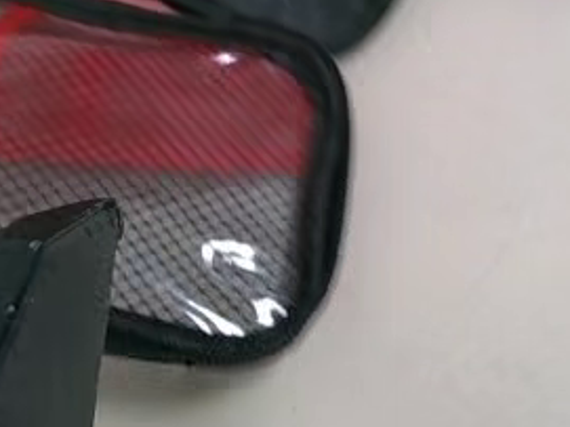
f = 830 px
closer one (the spot at (22, 354), the spot at (188, 144)): The spot at (22, 354)
spatial distance the spot at (495, 415) to the spot at (188, 144): 125 mm
Euclidean distance the spot at (53, 93) to the spot at (320, 217): 99 mm
the spot at (129, 190) range from camera: 261 mm
the spot at (53, 93) camera range: 279 mm
the spot at (22, 354) ↔ the spot at (413, 327) distance: 191 mm
the spot at (320, 217) range from camera: 261 mm
